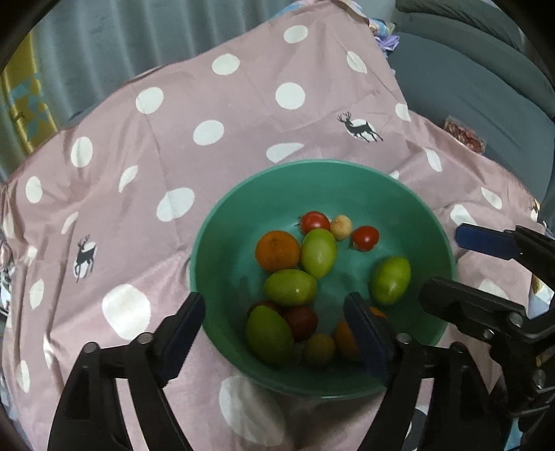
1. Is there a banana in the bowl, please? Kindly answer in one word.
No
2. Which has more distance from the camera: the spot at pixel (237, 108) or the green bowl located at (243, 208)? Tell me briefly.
The spot at pixel (237, 108).
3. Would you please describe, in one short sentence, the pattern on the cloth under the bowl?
The cloth has white spots and small dark deer printed on it.
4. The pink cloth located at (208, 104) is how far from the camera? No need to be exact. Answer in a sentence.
The depth is 40 cm.
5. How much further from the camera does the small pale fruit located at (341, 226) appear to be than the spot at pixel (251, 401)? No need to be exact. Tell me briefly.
10 cm.
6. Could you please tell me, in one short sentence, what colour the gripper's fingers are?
The gripper's fingers are black.
